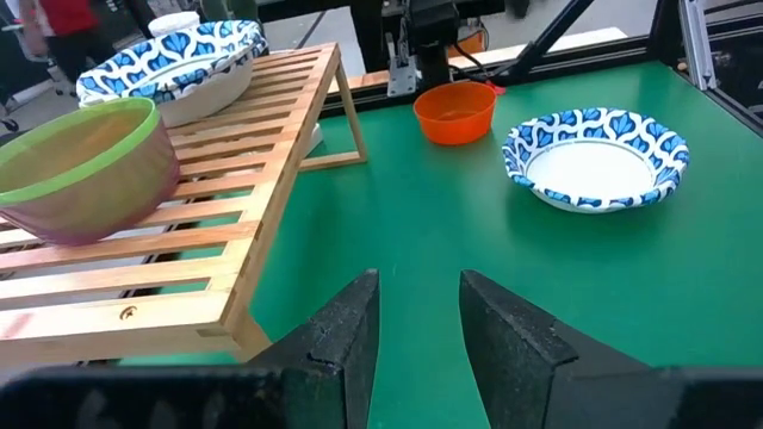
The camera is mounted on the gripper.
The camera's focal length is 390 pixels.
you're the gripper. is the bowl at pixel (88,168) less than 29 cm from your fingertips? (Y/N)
Y
